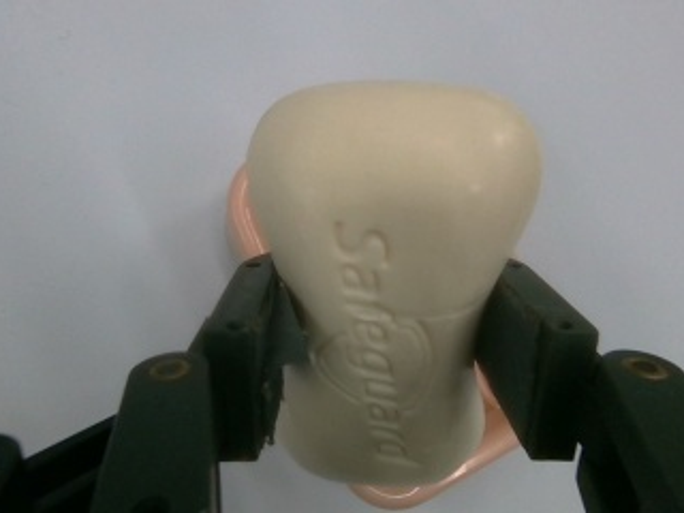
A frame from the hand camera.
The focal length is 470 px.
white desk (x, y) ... (45, 161)
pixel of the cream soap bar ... (396, 266)
